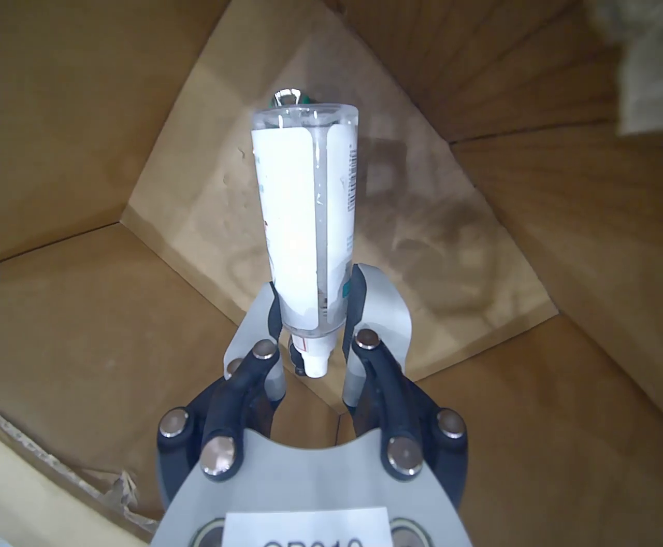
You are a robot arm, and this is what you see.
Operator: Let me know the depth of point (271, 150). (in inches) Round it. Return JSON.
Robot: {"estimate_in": 3}
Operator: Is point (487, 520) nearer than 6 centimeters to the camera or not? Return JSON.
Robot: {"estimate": false}
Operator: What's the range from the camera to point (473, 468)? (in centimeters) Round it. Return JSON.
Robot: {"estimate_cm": 14}
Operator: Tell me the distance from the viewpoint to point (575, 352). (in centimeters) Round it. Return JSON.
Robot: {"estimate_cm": 15}
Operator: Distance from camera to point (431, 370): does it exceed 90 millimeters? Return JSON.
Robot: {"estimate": true}
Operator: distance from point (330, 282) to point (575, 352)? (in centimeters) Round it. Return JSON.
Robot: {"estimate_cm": 17}
